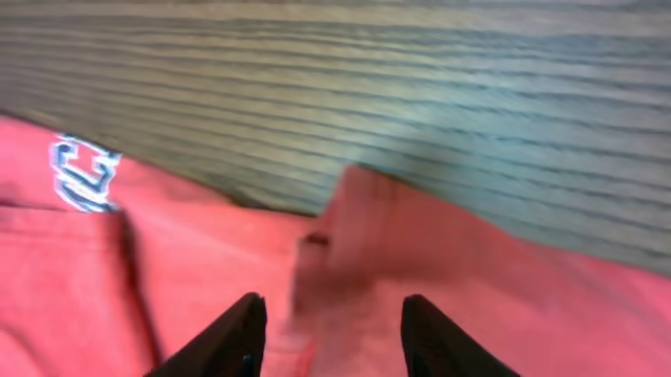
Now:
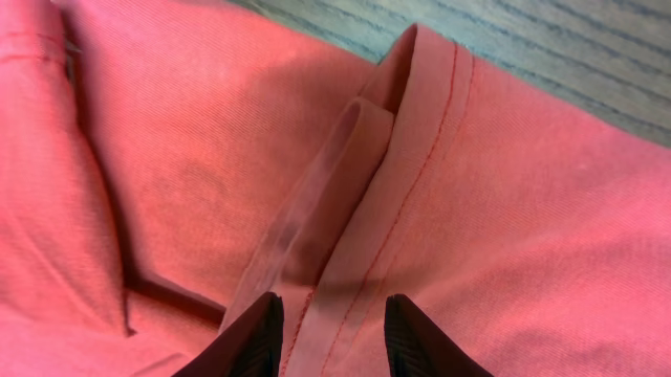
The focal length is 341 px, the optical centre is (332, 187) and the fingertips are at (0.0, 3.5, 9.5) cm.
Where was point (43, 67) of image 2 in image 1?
[106, 256]
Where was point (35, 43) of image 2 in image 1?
[101, 242]
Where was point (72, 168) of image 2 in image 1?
[123, 319]
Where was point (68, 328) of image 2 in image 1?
out of view
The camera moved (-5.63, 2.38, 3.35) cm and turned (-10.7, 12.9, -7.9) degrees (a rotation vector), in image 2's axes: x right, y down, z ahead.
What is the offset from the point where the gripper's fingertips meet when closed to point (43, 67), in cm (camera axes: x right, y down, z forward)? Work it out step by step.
Same point in image 1: (106, 256)
Lens distortion: small
With the camera's turn undone = (106, 256) rotated by (10.7, -12.9, 7.9) degrees = (-27, 155)
Disparity in y = 155 - 67 = 88 px
Pixels from centre = 155 - 187 = -32 px
Depth = (focal length * move down - pixels from centre * move ahead) / disparity = (341 * 2.38 - (-32) * 3.35) / 88 = (811.58 - (-107.2)) / 88 = 918.78 / 88 = 10.4 cm
Right of the camera = (x - centre x) * depth / focal length = (43 - 332) * 10.4 / 341 = -8.8 cm
Down from the camera = (y - centre y) * depth / focal length = (67 - 187) * 10.4 / 341 = -3.7 cm
From the fingertips = (right, down, depth) - fingertips = (-8.8, -3.7, 10.4) - (0.0, 3.5, 9.5) = (-8.8, -7.2, 0.9) cm
Between the fingers? no
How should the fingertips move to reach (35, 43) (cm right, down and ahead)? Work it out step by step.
Same point in image 1: (101, 242)
Lens distortion: small
With the camera's turn undone = (101, 242) rotated by (10.7, -12.9, 7.9) degrees = (-34, 138)
Disparity in y = 138 - 43 = 95 px
Pixels from centre = 138 - 187 = -49 px
Depth = (focal length * move down - pixels from centre * move ahead) / disparity = (341 * 2.38 - (-49) * 3.35) / 95 = (811.58 - (-164.15)) / 95 = 975.73 / 95 = 10.3 cm
Right of the camera = (x - centre x) * depth / focal length = (35 - 332) * 10.3 / 341 = -9.0 cm
Down from the camera = (y - centre y) * depth / focal length = (43 - 187) * 10.3 / 341 = -4.3 cm
From the fingertips = (right, down, depth) - fingertips = (-9.0, -4.3, 10.3) - (0.0, 3.5, 9.5) = (-9.0, -7.8, 0.8) cm
Between the fingers? no
